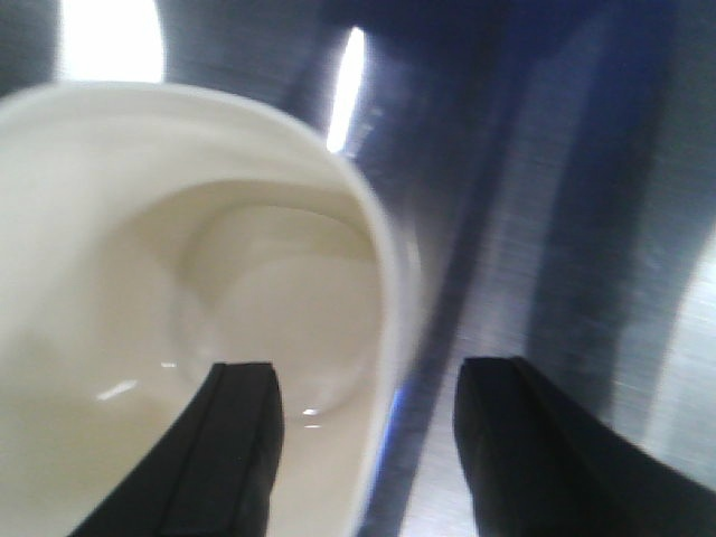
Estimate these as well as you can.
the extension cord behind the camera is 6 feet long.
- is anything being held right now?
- doesn't look like it, there's an open gap over a rim
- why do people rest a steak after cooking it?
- resting lets the juices settle so less runs out when you cut it.
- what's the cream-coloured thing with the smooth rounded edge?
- it looks like an open round container, like a bowl or cup.
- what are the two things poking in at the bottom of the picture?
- the robot's gripper fingers
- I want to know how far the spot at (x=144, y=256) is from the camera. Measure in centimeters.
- About 21.3 centimetres.
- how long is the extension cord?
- 6 feet
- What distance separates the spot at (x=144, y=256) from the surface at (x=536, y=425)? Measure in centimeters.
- About 16.8 centimetres apart.
